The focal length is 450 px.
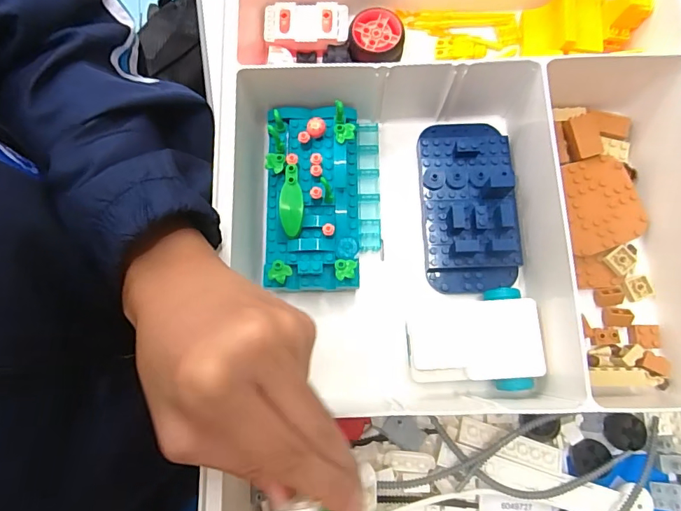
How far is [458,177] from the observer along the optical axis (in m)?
0.316

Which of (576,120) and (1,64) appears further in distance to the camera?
(576,120)

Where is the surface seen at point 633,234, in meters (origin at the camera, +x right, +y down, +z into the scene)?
(0.199, -0.014, 0.308)

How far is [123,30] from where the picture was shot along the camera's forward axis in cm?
31.7

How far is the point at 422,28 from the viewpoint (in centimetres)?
36.0

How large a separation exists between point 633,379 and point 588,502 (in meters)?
0.080

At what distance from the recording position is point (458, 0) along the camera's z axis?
34.9 centimetres

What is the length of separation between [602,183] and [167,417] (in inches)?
11.95

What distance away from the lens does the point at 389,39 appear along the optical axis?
33.3 centimetres

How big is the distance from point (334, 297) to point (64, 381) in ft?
0.552

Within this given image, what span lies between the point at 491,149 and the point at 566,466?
21.5 centimetres

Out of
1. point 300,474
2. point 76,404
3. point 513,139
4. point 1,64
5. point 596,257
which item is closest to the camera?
point 300,474

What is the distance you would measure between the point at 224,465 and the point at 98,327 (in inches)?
3.48

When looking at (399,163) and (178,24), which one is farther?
(178,24)

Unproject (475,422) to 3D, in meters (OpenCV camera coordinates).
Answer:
(0.085, 0.105, 0.285)

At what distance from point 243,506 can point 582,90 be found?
0.350 meters

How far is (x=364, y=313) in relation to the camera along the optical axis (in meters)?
0.316

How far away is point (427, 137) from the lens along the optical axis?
326mm

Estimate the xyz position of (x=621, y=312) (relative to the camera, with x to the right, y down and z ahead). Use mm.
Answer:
(186, 38, 300)

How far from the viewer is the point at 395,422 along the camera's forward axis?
0.280m

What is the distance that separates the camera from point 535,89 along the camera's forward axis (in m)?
0.316

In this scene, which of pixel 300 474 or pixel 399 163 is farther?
pixel 399 163

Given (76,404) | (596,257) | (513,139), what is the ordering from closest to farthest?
(76,404) < (596,257) < (513,139)
